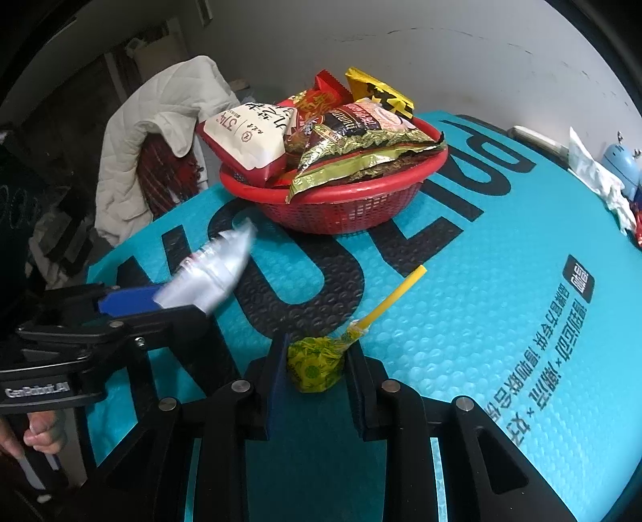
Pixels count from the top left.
Q: Between pixel <356, 308> and pixel <126, 390>, how far is it in cm?
A: approximately 17 cm
Q: Work out how far pixel <216, 407> is from the camera's viewpoint. [cm]
A: approximately 7 cm
Q: Quick one: depth of pixel <356, 308> in cm?
A: approximately 14 cm
